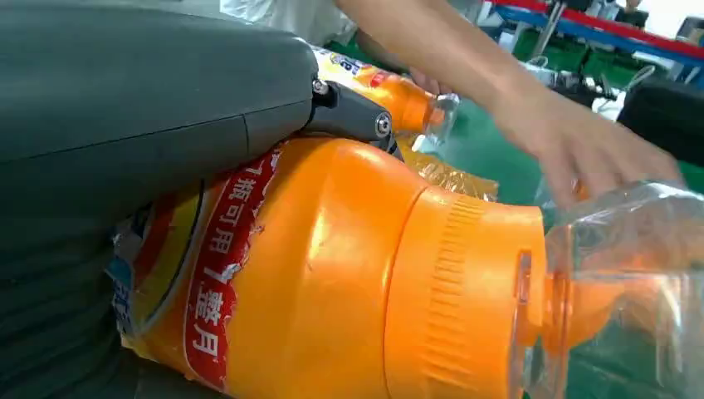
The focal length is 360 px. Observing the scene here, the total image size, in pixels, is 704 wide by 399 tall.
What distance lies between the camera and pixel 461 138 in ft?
1.551

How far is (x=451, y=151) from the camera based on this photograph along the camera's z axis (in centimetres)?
43.6

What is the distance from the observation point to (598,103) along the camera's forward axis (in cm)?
62.4
